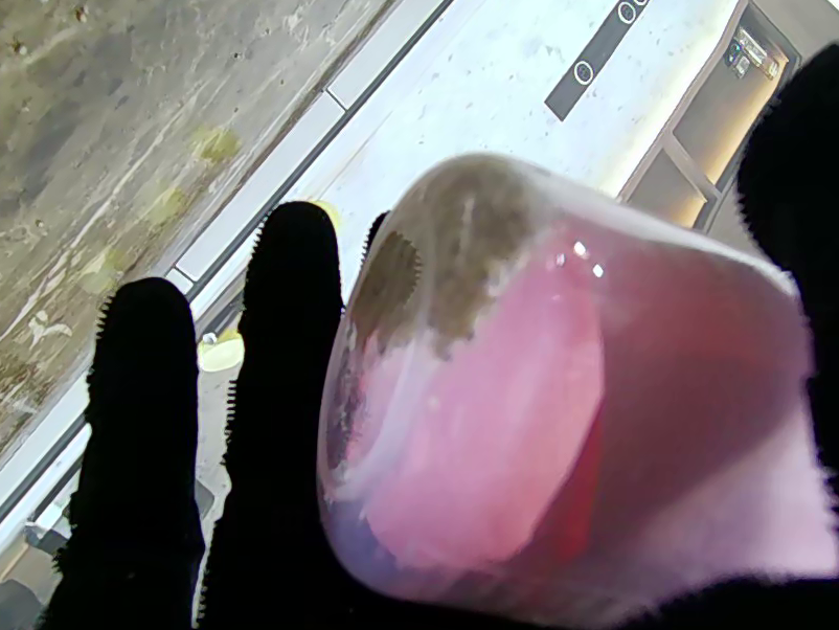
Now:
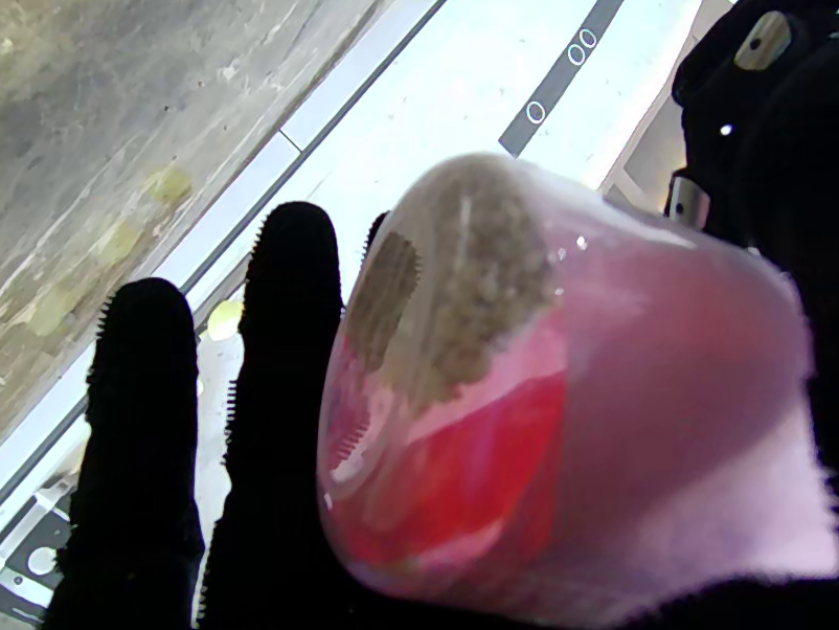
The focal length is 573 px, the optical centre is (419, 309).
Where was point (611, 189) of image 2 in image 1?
[659, 155]
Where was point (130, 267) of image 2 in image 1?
[188, 222]
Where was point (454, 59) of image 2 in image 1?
[500, 17]
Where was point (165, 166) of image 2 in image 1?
[228, 118]
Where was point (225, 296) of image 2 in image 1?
hidden
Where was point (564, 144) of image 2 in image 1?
[612, 107]
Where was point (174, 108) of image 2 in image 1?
[243, 55]
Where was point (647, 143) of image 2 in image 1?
[697, 108]
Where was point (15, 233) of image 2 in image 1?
[96, 177]
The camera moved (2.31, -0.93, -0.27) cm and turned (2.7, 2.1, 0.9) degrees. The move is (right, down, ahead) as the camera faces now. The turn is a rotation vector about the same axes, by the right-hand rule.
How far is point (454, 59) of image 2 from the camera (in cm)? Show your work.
In image 1: (500, 17)
Lens distortion: small
With the camera's turn undone = (500, 17) rotated by (-2.7, -2.1, -0.9) degrees = (473, 50)
Disparity in x = 473 - 454 = 19 px
Pixels from centre = 473 - 419 = 54 px
Depth = (focal length · move right - pixels from centre · move ahead) / disparity = (573 · 2.31 - 54 · (-0.27)) / 19 = (1323.63 - (-14.58)) / 19 = 1338.21 / 19 = 70.4 cm
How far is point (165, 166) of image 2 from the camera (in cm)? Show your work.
In image 1: (228, 118)
Lens distortion: small
With the camera's turn undone = (228, 118) rotated by (-2.7, -2.1, -0.9) degrees = (205, 148)
Disparity in x = 205 - 165 = 40 px
Pixels from centre = 205 - 419 = -214 px
Depth = (focal length · move right - pixels from centre · move ahead) / disparity = (573 · 2.31 - (-214) · (-0.27)) / 40 = (1323.63 - 57.78) / 40 = 1265.85 / 40 = 31.6 cm
